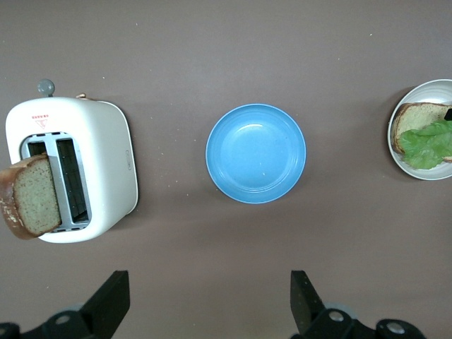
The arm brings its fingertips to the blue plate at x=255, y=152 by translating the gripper 3 inches to the right, 3 inches up and 16 inches forward.
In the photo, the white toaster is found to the left of the gripper.
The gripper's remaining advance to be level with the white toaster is 10 inches.
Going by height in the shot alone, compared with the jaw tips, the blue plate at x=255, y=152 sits higher.
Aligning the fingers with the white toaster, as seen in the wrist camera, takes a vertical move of 2 inches up.
